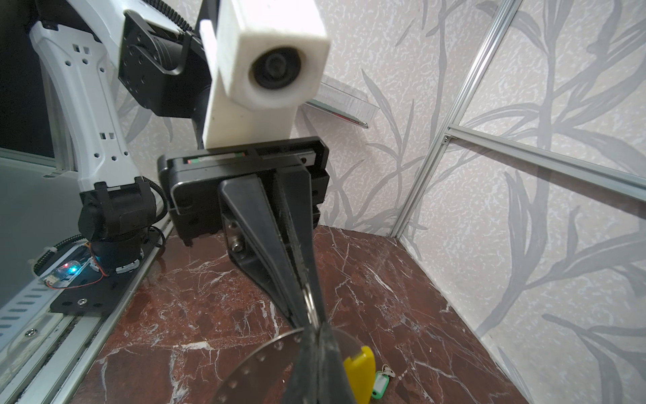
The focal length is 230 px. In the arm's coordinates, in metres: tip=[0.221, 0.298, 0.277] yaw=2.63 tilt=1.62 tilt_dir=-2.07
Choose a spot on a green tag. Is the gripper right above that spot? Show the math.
Green tag: at (382, 379)
Spot straight below the gripper: below the image
Gap right in the image ~ 0.204 m
Gap up in the image ~ 0.163 m
Image right, in the arm's axes = (cos(yaw), sin(yaw)) = (cos(2.63), sin(2.63)) = (-0.872, 0.490)
Image up, in the arm's axes = (-sin(yaw), cos(yaw)) = (-0.490, -0.872)
Move = gap right * image right + gap up * image up = 0.204 * (-0.872, 0.490) + 0.163 * (-0.490, -0.872) = (-0.258, -0.042) m
Target = tip + move = (0.221, 0.298) + (-0.258, -0.042) = (-0.037, 0.256) m
Distance to move = sqrt((-0.258)**2 + (-0.042)**2) = 0.261 m
Lined up (within 0.02 m)? 0.261 >= 0.02, so no
